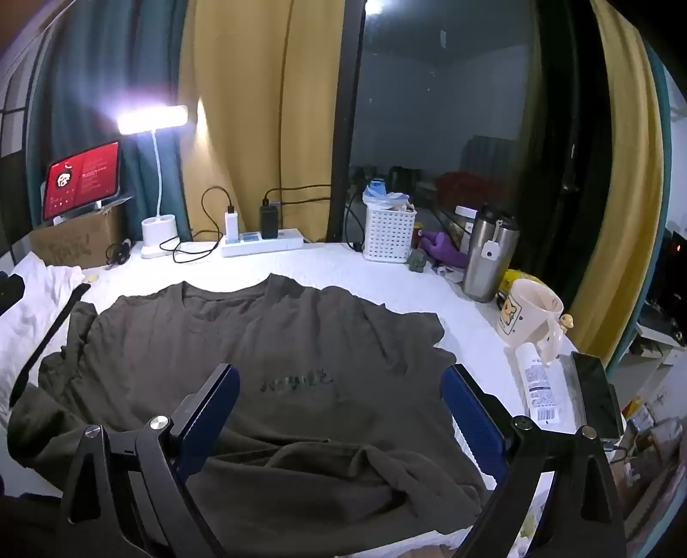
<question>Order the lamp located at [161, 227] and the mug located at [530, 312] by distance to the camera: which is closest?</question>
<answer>mug</answer>
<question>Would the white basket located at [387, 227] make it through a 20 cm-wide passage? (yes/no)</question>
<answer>Yes</answer>
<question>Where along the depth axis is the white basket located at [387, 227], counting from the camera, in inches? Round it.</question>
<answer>20</answer>
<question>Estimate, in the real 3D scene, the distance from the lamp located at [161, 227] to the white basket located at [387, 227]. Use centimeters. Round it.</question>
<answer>52</answer>
